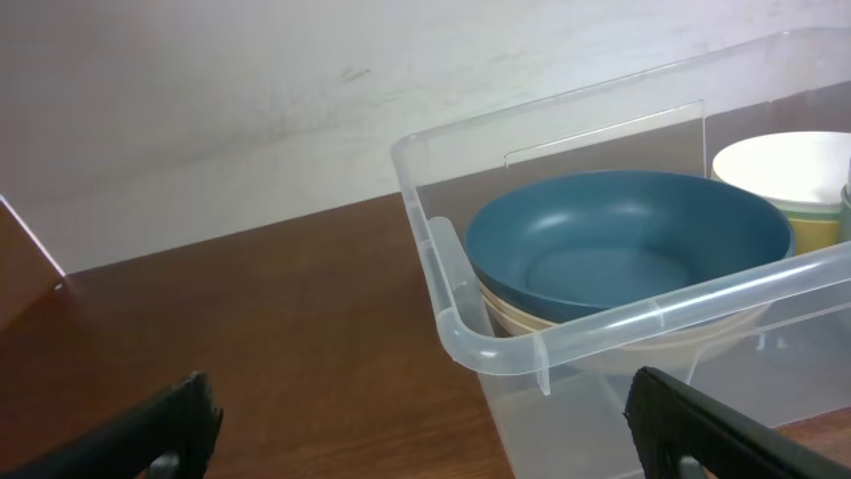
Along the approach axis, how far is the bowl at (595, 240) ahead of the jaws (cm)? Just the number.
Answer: 26.1
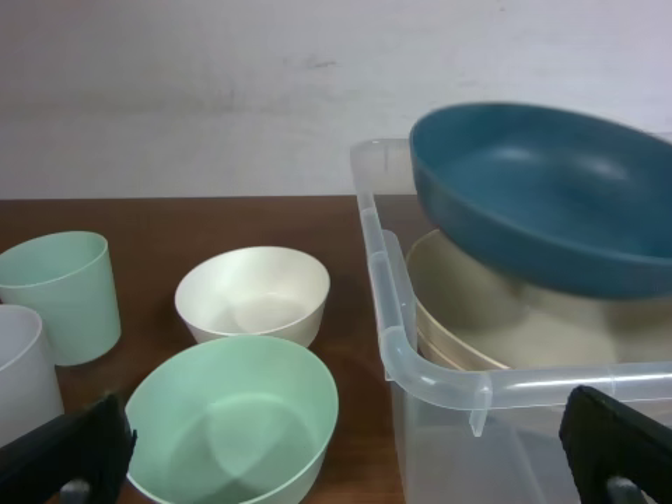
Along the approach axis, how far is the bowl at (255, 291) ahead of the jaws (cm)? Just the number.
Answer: 27.7
